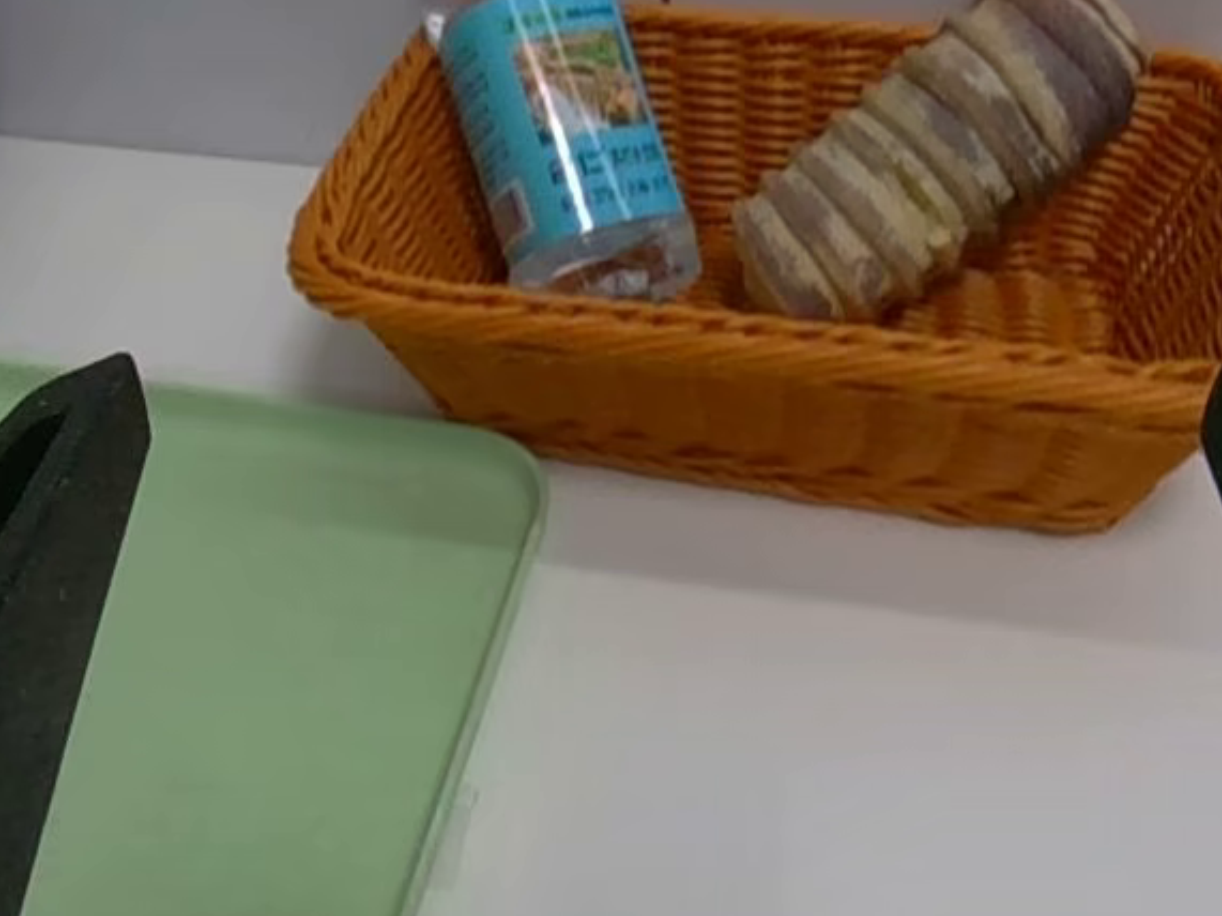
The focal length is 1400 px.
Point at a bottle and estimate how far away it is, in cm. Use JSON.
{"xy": [525, 18], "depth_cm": 44.9}
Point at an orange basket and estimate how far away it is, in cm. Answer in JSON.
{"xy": [1000, 409], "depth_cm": 37.0}
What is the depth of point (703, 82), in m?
0.51
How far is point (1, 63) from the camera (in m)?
0.61
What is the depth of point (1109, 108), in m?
0.45
